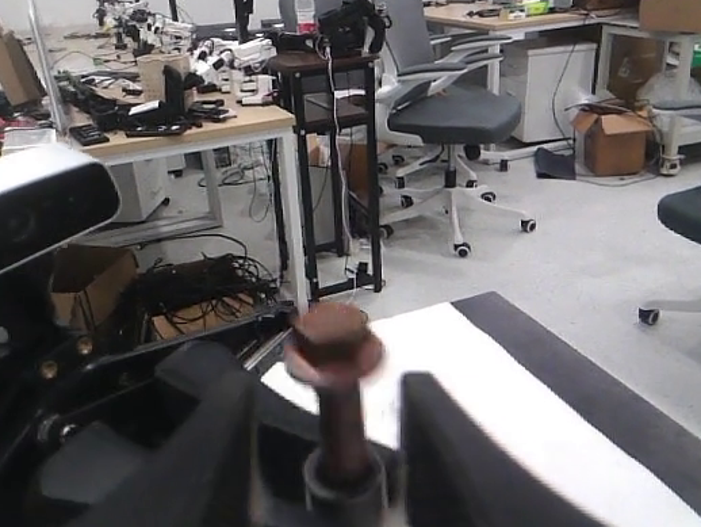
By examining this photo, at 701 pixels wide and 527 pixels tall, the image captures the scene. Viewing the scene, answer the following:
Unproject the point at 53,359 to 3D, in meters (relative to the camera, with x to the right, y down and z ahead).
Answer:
(-0.089, 0.029, 0.198)

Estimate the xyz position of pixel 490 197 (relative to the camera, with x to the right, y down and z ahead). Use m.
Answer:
(0.654, -0.311, 3.115)

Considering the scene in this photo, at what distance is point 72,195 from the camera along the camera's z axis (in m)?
0.201

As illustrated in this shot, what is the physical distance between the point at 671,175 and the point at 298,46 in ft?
7.011

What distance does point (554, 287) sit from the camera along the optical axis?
2414 mm

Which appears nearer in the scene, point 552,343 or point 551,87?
point 552,343

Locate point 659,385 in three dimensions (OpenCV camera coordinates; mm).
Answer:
(853, 335, 1889)

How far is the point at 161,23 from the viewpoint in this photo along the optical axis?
9.115 ft

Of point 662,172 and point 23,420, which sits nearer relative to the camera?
point 23,420

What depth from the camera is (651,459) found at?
2.040ft

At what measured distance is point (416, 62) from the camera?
261.3 centimetres

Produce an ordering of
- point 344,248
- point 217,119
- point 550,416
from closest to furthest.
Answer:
point 550,416
point 217,119
point 344,248

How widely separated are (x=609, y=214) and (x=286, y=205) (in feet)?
5.372

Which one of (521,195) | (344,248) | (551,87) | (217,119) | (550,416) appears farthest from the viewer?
(551,87)

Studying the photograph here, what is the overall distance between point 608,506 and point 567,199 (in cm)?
275.0

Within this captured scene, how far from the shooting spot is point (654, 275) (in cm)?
245.2

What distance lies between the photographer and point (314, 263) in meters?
2.411

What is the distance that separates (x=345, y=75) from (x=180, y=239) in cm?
123.3

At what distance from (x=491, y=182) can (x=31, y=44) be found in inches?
87.45

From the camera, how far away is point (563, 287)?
94.86 inches

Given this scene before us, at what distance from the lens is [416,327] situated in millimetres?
845

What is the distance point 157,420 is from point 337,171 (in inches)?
97.52
